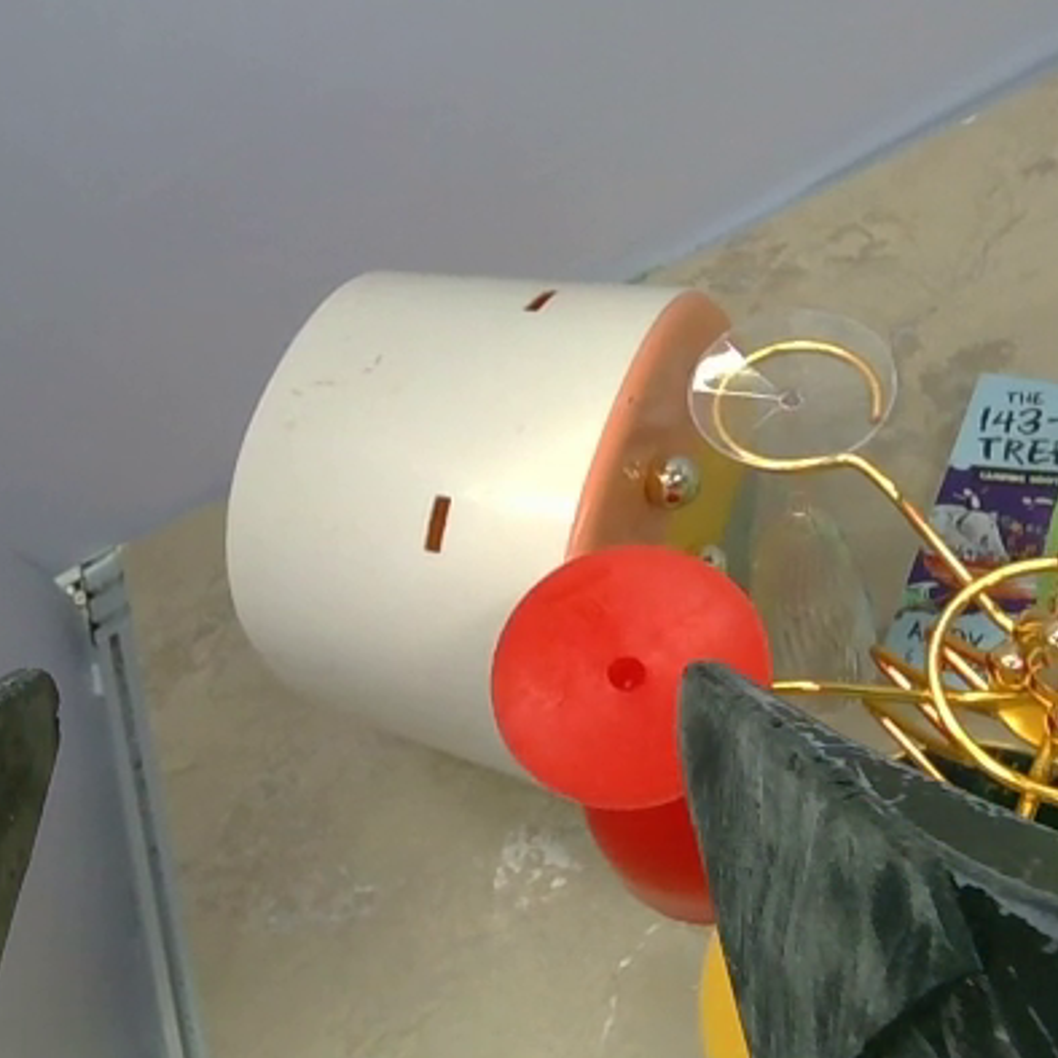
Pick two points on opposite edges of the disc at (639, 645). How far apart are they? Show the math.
Real size ≈ 7.4 cm
Edges: (540, 779), (702, 562)
Apparent size = √((702 - 540)² + (779 - 562)²) = 271 px
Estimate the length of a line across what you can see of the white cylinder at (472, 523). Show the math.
Real size ≈ 21.2 cm
Edges: (402, 734), (553, 283)
Apparent size = √((553 - 402)² + (734 - 283)²) = 476 px
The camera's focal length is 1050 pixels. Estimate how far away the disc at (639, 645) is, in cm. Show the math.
Distance from the camera = focal length × real size / apparent size = 1050 × 7.4 / 271 = 28.7 cm
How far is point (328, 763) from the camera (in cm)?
64.4
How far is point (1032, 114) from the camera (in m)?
0.719
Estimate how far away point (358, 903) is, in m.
0.593
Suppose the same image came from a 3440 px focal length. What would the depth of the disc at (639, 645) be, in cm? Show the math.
Distance from the camera = focal length × real size / apparent size = 3440 × 7.4 / 271 = 93.9 cm
